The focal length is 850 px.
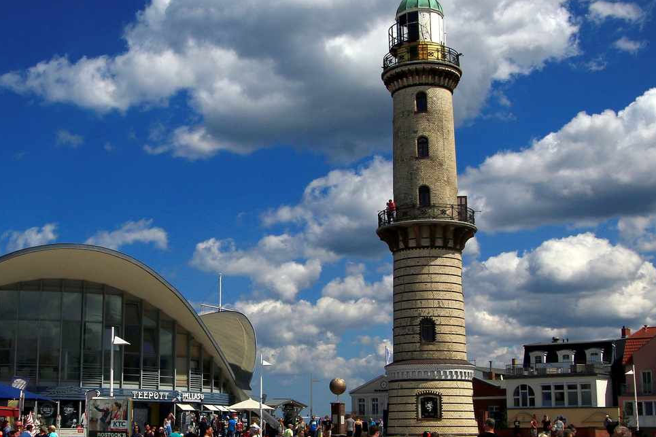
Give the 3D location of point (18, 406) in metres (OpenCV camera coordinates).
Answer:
(-10.70, 6.50, 28.94)

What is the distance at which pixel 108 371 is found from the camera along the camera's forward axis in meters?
41.4

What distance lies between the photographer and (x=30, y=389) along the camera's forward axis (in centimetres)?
3985

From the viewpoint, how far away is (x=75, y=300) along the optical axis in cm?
4159

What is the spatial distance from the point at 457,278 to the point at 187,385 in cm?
1805

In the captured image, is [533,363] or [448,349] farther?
[533,363]

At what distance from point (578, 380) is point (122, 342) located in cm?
3605

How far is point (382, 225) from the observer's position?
33289 mm

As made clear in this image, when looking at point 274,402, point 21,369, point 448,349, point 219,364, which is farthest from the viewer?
point 274,402

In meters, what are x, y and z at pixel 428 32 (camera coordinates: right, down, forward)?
(4.20, -7.82, 36.05)

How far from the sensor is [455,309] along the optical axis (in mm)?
33086

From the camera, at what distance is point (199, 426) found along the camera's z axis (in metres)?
38.0

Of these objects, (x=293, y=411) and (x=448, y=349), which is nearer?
(x=448, y=349)

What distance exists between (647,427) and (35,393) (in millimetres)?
36129

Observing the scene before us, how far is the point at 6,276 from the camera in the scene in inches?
1582

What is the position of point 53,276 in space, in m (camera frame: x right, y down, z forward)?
(-13.59, 2.90, 41.42)

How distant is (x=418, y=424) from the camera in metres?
32.3

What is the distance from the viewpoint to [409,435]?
3245 centimetres

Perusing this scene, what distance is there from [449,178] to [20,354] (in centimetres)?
2210

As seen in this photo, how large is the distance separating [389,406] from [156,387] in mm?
14863

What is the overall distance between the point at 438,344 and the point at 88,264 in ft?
58.4

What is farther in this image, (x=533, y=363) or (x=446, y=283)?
(x=533, y=363)

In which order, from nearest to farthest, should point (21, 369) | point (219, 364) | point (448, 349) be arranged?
point (448, 349)
point (21, 369)
point (219, 364)
